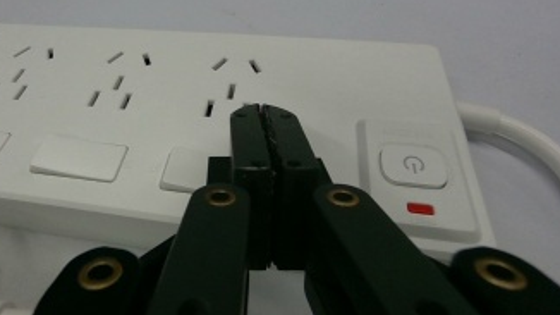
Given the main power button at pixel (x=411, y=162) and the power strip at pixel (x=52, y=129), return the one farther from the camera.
the power strip
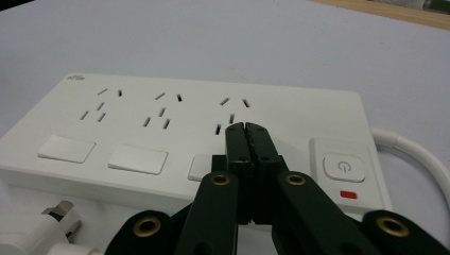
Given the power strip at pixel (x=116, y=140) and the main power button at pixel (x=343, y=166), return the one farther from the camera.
the power strip
